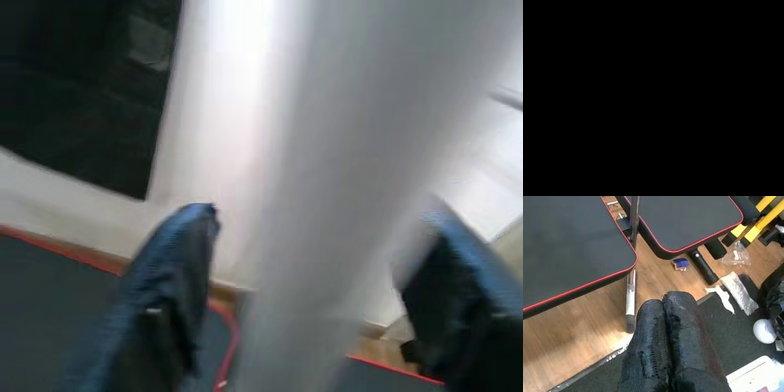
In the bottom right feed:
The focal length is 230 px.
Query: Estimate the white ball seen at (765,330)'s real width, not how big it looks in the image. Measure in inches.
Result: It's about 3.0 in across.
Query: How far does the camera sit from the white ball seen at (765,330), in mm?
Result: The white ball seen at (765,330) sits about 932 mm away.
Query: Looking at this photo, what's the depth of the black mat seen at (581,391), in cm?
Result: About 72.4 cm.
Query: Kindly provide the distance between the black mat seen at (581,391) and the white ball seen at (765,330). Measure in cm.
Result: Close to 72.6 cm.
